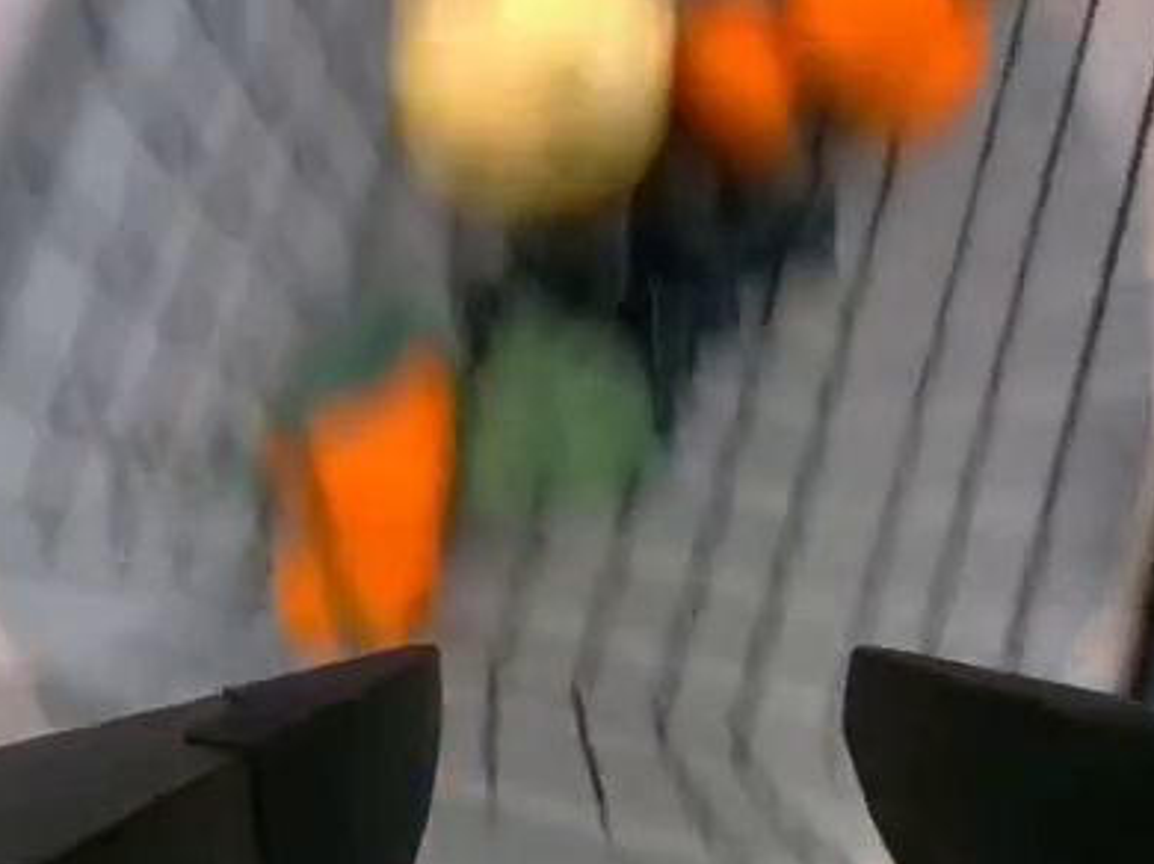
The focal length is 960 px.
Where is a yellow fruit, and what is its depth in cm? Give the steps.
Location: (534, 72)
Endpoints: (397, 108), (667, 108)
Span in the image = 667 - 397 = 270 px
Physical span ≈ 7.2 cm
Distance from the camera = focal length · physical span / span in the image = 960 · 7.2 / 270 = 25.6 cm
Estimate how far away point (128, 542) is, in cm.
28.0
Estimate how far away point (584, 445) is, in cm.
24.5
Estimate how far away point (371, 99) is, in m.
0.31
